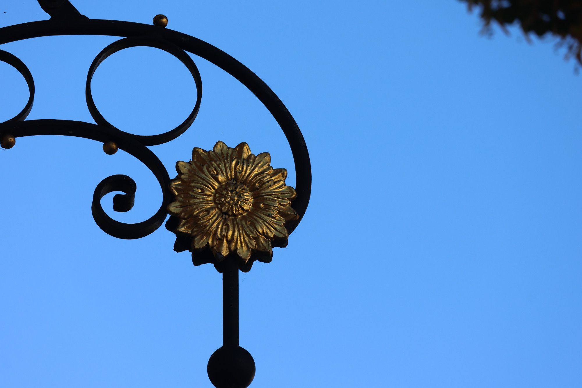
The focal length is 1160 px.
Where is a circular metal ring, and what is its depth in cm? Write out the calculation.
Position in the image: (161, 47)
Edges: (101, 50), (193, 120)
Apparent span = sqrt((193 - 101)**2 + (120 - 50)**2) = 116 px
Real span ~ 13.9 cm
Distance from the camera = focal length * real span / apparent span = 1160 * 13.9 / 116 = 139.0 cm
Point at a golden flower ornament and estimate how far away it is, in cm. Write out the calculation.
Position in the image: (230, 205)
Edges: (172, 192), (296, 217)
Apparent span = sqrt((296 - 172)**2 + (217 - 192)**2) = 126 px
Real span ~ 14.4 cm
Distance from the camera = focal length * real span / apparent span = 1160 * 14.4 / 126 = 132.6 cm
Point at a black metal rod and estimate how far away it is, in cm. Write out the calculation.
Position in the image: (230, 302)
Edges: (229, 257), (230, 345)
Apparent span = sqrt((230 - 229)**2 + (345 - 257)**2) = 88 px
Real span ~ 9.8 cm
Distance from the camera = focal length * real span / apparent span = 1160 * 9.8 / 88 = 129.2 cm
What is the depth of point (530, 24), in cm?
82.6
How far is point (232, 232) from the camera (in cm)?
129.9
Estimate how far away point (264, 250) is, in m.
1.304
